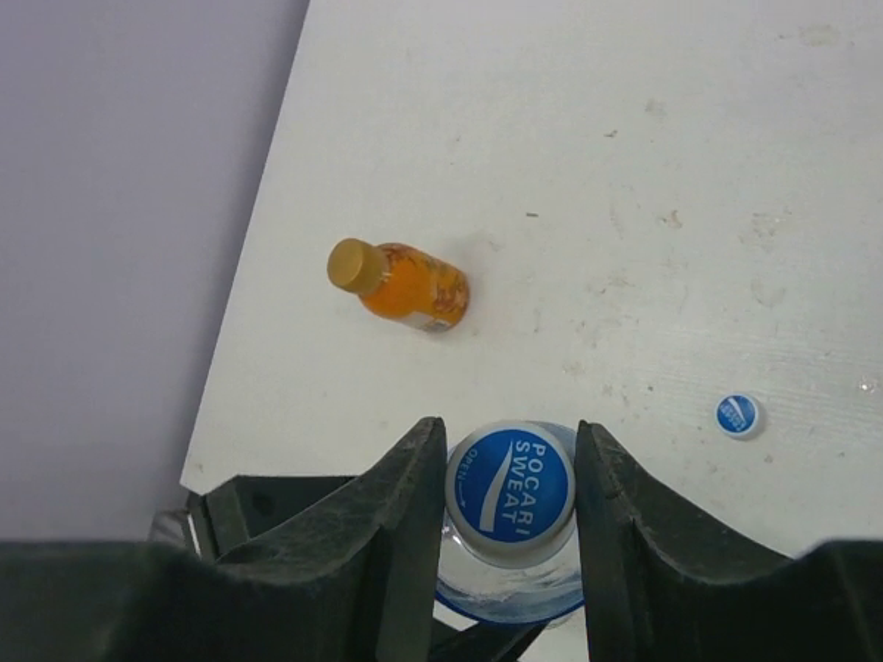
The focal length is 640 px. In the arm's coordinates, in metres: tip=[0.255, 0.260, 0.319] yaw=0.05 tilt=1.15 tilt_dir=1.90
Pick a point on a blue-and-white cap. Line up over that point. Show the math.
Blue-and-white cap: at (511, 493)
Spot straight below the gripper: (509, 430)
Gap right in the picture: about 0.005 m
Gap up in the picture: about -0.014 m
Picture right, in the arm's axes = (cos(yaw), sin(yaw)) = (cos(0.05), sin(0.05)) = (0.999, 0.050)
Picture up, in the arm's axes = (-sin(yaw), cos(yaw)) = (-0.050, 0.999)
Move = gap right * picture right + gap up * picture up = 0.005 * (0.999, 0.050) + (-0.014) * (-0.050, 0.999) = (0.006, -0.014) m
Goal = tip + move = (0.255, 0.260) + (0.006, -0.014) = (0.261, 0.246) m
Distance to move = sqrt(0.006^2 + (-0.014)^2) = 0.015 m
Lined up before the move (within 0.02 m)? 0.015 < 0.02, so yes
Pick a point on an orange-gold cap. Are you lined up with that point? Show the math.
Orange-gold cap: at (349, 264)
Spot straight below the gripper: (509, 430)
Gap right in the picture: about -0.269 m
Gap up in the picture: about 0.150 m
Picture right, in the arm's axes = (cos(yaw), sin(yaw)) = (cos(0.05), sin(0.05)) = (0.999, 0.050)
Picture up, in the arm's axes = (-sin(yaw), cos(yaw)) = (-0.050, 0.999)
Move = gap right * picture right + gap up * picture up = -0.269 * (0.999, 0.050) + 0.150 * (-0.050, 0.999) = (-0.276, 0.136) m
Goal = tip + move = (0.255, 0.260) + (-0.276, 0.136) = (-0.021, 0.396) m
Distance to move = sqrt((-0.276)^2 + 0.136^2) = 0.308 m
Lined up (within 0.02 m)? 0.308 >= 0.02, so no
